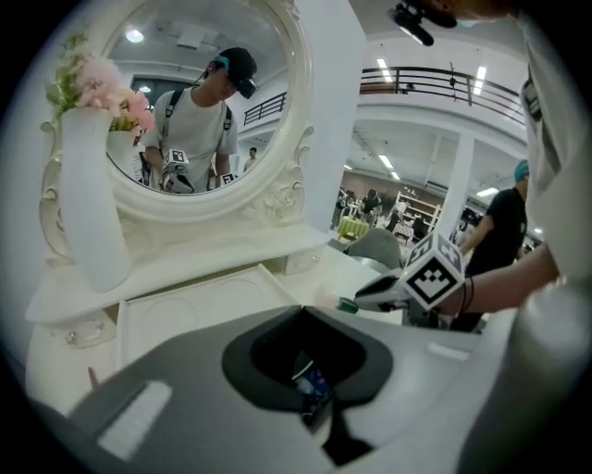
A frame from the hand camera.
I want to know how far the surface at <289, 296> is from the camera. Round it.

8in from the camera.

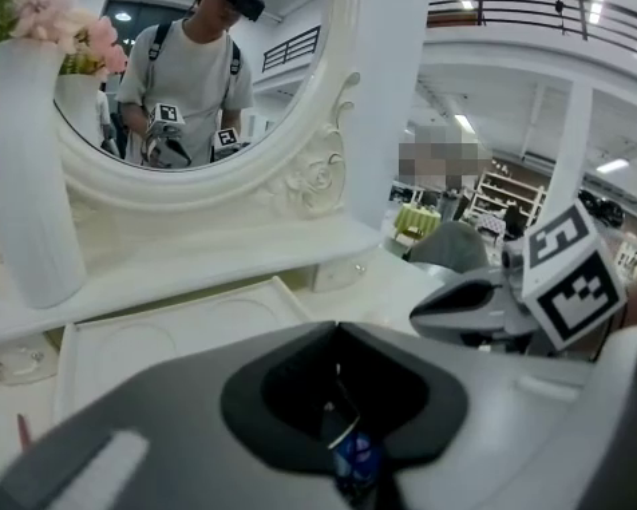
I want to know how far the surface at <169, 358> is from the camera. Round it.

6in from the camera.

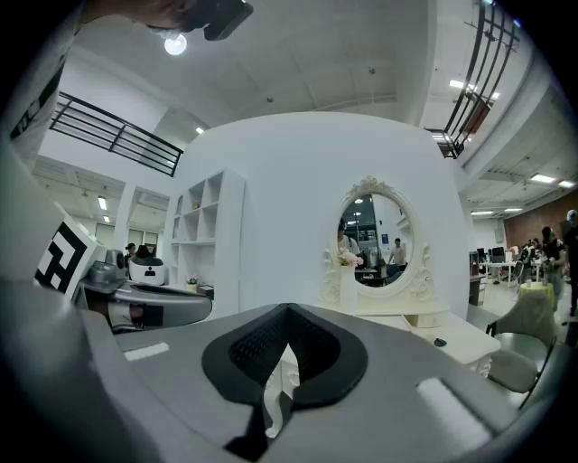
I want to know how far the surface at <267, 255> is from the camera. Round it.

40in from the camera.

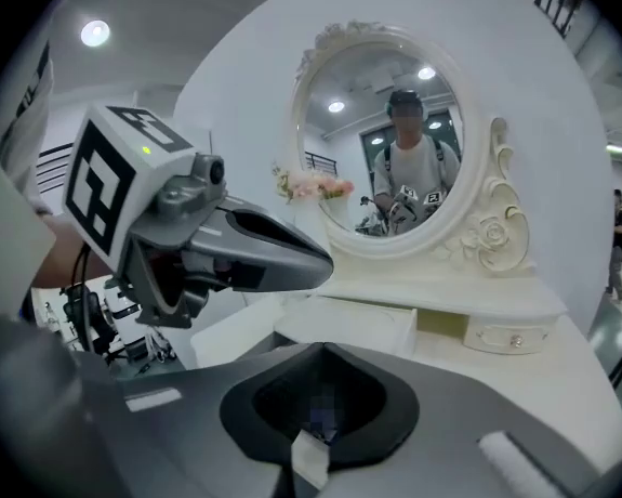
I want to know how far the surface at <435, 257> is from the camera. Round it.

12in from the camera.

